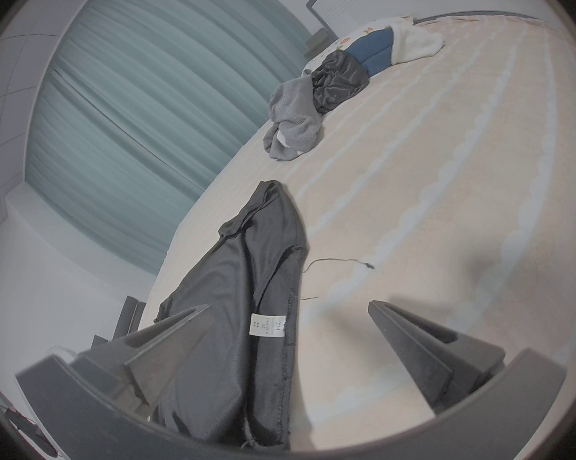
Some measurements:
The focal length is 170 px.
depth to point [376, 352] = 92 millimeters
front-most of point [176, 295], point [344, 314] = point [344, 314]
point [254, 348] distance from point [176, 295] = 378 millimeters
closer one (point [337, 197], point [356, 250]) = point [356, 250]
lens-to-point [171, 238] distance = 1765 millimeters
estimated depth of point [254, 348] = 151 millimeters
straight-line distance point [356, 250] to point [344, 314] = 55 millimeters
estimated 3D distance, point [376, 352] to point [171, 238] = 2192 millimeters
